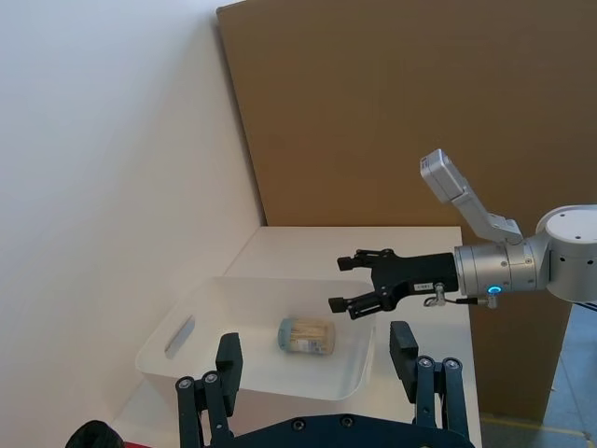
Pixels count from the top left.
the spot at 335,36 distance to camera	27.0 inches
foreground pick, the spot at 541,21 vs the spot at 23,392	the spot at 23,392
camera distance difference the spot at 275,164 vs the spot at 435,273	18.3 inches
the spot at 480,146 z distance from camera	27.8 inches
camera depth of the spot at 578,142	25.7 inches
